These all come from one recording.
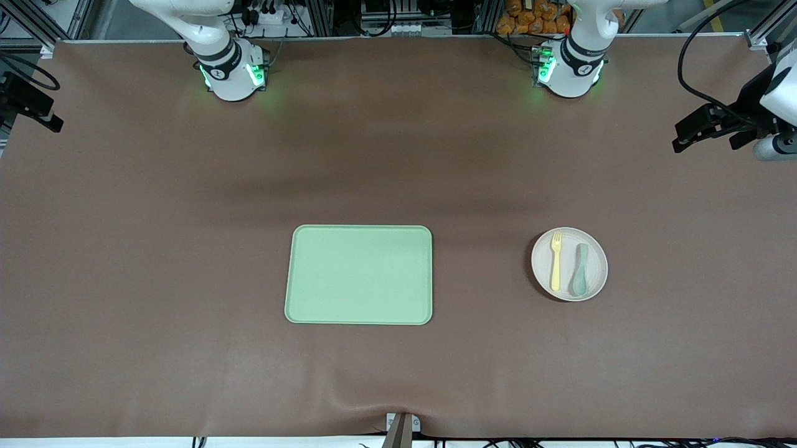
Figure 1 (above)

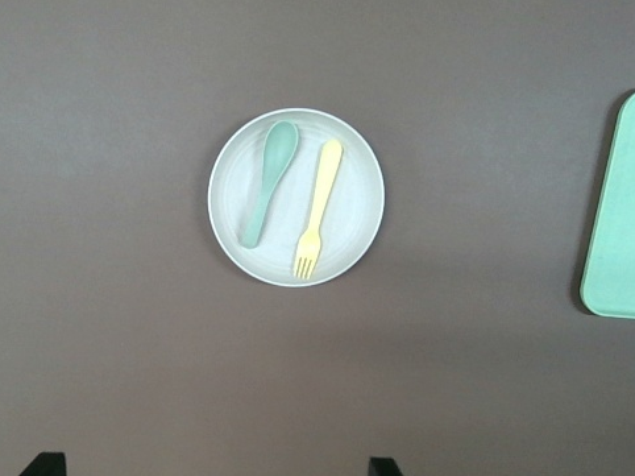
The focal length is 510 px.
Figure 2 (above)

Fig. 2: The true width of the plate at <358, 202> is 20.3 cm.
